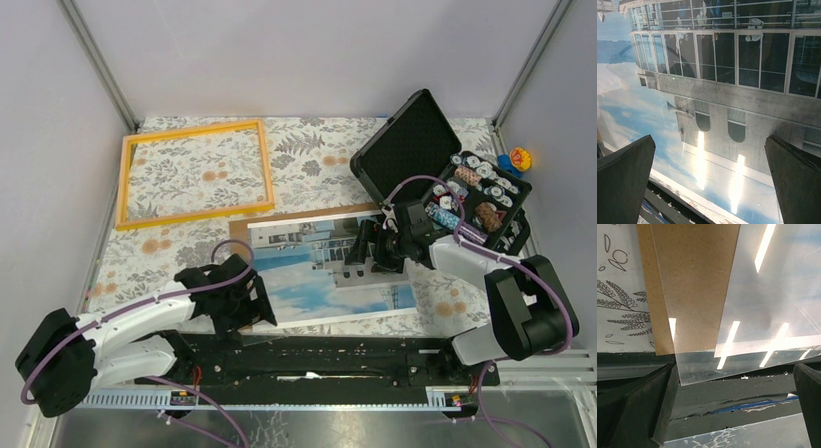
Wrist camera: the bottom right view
Operator: Which way is the board at [689, 284] from the fingertips, left or right, and how far (centimetres)? Number only. Use signs: + is right.
Robot: -2.3
